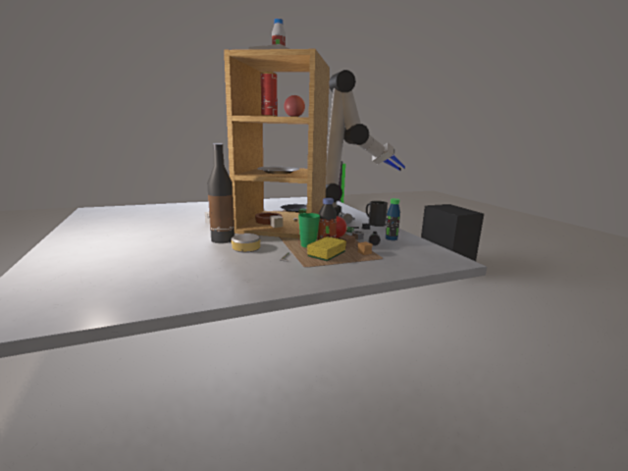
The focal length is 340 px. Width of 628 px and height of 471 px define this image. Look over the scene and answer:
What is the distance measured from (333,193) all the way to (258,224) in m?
0.361

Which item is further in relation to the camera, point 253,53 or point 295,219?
point 295,219

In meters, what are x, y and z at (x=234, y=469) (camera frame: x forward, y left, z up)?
(1.179, 0.273, -0.800)

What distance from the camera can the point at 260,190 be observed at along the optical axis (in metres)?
1.398

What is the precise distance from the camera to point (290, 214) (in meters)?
1.410

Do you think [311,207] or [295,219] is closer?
[311,207]

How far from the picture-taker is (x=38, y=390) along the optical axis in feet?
4.945

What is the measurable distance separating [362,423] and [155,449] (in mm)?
778

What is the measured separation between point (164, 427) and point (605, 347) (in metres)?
2.288

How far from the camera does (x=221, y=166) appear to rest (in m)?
1.037

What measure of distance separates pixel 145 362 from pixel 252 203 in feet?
3.381

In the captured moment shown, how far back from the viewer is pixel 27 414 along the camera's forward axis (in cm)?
137.9

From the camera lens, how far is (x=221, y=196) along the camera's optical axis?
1.040m

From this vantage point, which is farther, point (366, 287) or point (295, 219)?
point (295, 219)

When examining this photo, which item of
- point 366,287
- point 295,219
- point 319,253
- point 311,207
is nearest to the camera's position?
point 366,287

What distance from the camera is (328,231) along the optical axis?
1.064 metres

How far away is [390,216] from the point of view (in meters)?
1.140

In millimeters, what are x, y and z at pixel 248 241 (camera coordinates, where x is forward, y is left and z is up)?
(1000, 189, -19)

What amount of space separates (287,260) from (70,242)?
0.680 m

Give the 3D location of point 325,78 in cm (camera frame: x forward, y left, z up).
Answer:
(118.0, -3.9, 53.9)

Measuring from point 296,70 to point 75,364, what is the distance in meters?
1.699

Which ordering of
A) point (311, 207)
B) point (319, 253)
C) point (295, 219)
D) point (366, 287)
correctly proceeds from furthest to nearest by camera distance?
point (295, 219) → point (311, 207) → point (319, 253) → point (366, 287)

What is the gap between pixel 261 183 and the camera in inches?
55.20
